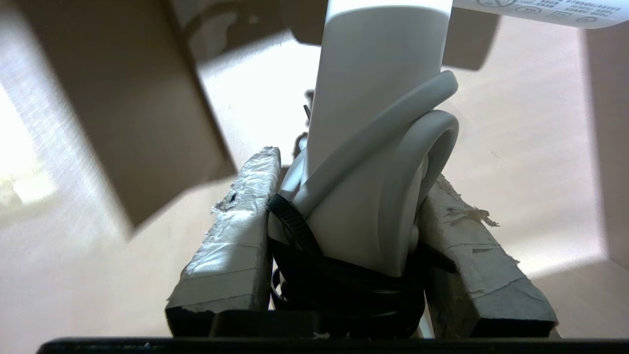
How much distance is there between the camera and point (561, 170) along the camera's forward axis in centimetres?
21.3

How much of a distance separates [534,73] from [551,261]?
0.482ft

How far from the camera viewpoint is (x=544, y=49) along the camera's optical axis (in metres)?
0.19

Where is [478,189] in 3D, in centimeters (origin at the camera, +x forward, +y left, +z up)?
(22.1, -11.5, -0.8)

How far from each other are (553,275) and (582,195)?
70 millimetres

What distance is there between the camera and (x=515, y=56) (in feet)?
0.62

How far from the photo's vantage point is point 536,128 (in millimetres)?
203

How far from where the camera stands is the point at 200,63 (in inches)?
8.14

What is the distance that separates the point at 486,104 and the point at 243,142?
0.16 meters

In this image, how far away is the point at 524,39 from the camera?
0.19m

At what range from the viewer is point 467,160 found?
21.4 centimetres

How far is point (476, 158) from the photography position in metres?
0.21

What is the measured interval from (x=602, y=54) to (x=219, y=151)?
244 mm

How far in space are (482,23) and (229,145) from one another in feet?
0.58

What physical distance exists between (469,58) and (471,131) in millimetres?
45

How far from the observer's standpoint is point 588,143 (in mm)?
205

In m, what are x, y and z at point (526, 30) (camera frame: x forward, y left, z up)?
(0.186, -0.126, 0.088)

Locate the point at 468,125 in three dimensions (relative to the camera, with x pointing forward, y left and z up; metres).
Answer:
(0.205, -0.100, 0.035)
